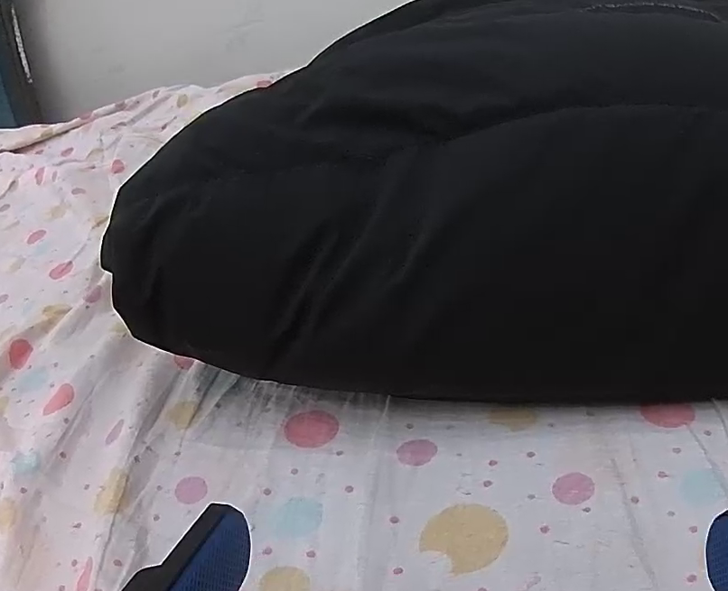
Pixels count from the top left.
quick q: the black padded garment at pixel <557, 203> under 3.4 inches from the cam? Answer yes or no.
No

